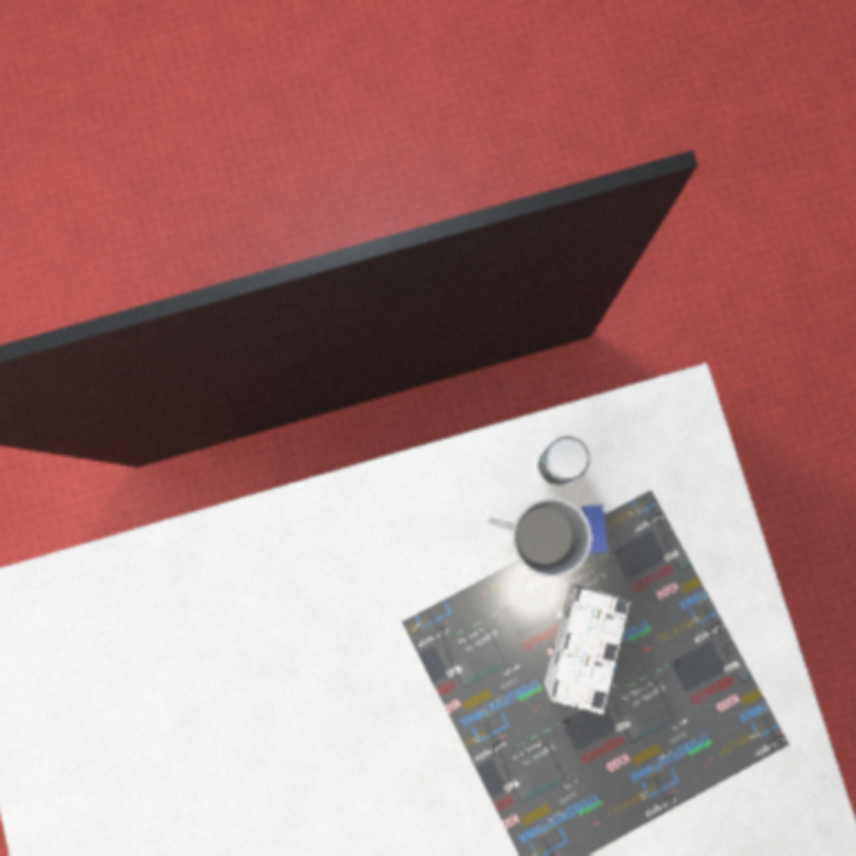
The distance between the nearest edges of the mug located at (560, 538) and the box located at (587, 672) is 22 millimeters.
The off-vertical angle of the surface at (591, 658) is 90°.
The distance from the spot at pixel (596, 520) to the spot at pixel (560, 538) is 54 millimeters.
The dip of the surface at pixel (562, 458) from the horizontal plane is 1°.
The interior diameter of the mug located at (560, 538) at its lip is 87 millimeters.
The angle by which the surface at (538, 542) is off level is 0°.
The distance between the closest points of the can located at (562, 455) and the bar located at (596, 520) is 36 millimeters.
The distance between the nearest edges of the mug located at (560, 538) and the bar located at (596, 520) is 11 millimeters.
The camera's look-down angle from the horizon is 83°.
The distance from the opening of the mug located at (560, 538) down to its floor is 111 millimeters.
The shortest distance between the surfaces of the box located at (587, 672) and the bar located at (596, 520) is 44 millimeters.
